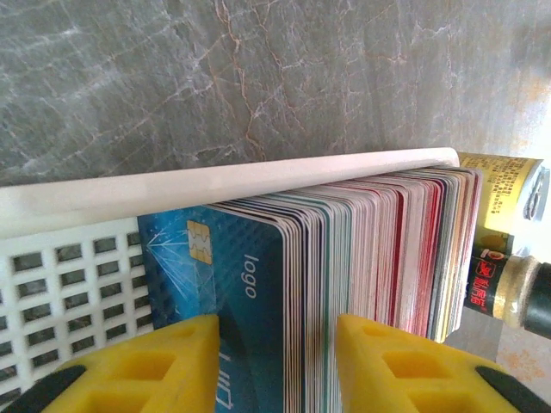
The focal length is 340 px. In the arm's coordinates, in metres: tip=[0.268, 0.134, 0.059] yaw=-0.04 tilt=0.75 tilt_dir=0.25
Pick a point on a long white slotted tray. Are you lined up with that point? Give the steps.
Long white slotted tray: pixel (215, 177)
Where the gripper would land if lowered vertically: (280, 330)
Gap right in the image ≈ -0.016 m
Gap up in the image ≈ 0.044 m
Image right, in the arm's axes = (cos(yaw), sin(yaw)) = (cos(-0.04), sin(-0.04)) = (0.999, -0.040)
Image up, in the arm's axes = (-sin(yaw), cos(yaw)) = (0.040, 0.999)
Move = gap right × image right + gap up × image up = -0.016 × (0.999, -0.040) + 0.044 × (0.040, 0.999) = (-0.014, 0.045) m
Target = tip + move = (0.268, 0.134) + (-0.014, 0.045) = (0.254, 0.179) m
Distance to move = √((-0.014)² + 0.045²) = 0.047 m
Lined up (within 0.02 m)? 0.047 ≥ 0.02, so no
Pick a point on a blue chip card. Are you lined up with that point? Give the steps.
Blue chip card: pixel (224, 258)
Where the gripper would land if lowered vertically: (280, 330)
Gap right in the image ≈ -0.014 m
Gap up in the image ≈ 0.024 m
Image right, in the arm's axes = (cos(yaw), sin(yaw)) = (cos(-0.04), sin(-0.04)) = (0.999, -0.040)
Image up, in the arm's axes = (-sin(yaw), cos(yaw)) = (0.040, 0.999)
Move = gap right × image right + gap up × image up = -0.014 × (0.999, -0.040) + 0.024 × (0.040, 0.999) = (-0.013, 0.025) m
Target = tip + move = (0.268, 0.134) + (-0.013, 0.025) = (0.255, 0.159) m
Distance to move = √((-0.013)² + 0.025²) = 0.028 m
Lined up (within 0.02 m)? 0.028 ≥ 0.02, so no
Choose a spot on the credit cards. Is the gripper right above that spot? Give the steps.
Credit cards: pixel (370, 249)
Where the gripper would land if lowered vertically: (280, 330)
Gap right in the image ≈ 0.027 m
Gap up in the image ≈ 0.019 m
Image right, in the arm's axes = (cos(yaw), sin(yaw)) = (cos(-0.04), sin(-0.04)) = (0.999, -0.040)
Image up, in the arm's axes = (-sin(yaw), cos(yaw)) = (0.040, 0.999)
Move = gap right × image right + gap up × image up = 0.027 × (0.999, -0.040) + 0.019 × (0.040, 0.999) = (0.028, 0.018) m
Target = tip + move = (0.268, 0.134) + (0.028, 0.018) = (0.296, 0.152) m
Distance to move = √(0.028² + 0.018²) = 0.033 m
Lined up (within 0.02 m)? 0.033 ≥ 0.02, so no
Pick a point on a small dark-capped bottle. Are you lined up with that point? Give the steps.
Small dark-capped bottle: pixel (504, 284)
Where the gripper would land if lowered vertically: (280, 330)
Gap right in the image ≈ 0.131 m
Gap up in the image ≈ -0.024 m (as if seen from straight overhead; perspective puts the point's pixel above the landing spot)
Image right, in the arm's axes = (cos(yaw), sin(yaw)) = (cos(-0.04), sin(-0.04)) = (0.999, -0.040)
Image up, in the arm's axes = (-sin(yaw), cos(yaw)) = (0.040, 0.999)
Move = gap right × image right + gap up × image up = 0.131 × (0.999, -0.040) + (-0.024) × (0.040, 0.999) = (0.130, -0.029) m
Target = tip + move = (0.268, 0.134) + (0.130, -0.029) = (0.398, 0.105) m
Distance to move = √(0.130² + (-0.029)²) = 0.133 m
Lined up (within 0.02 m)? 0.133 ≥ 0.02, so no
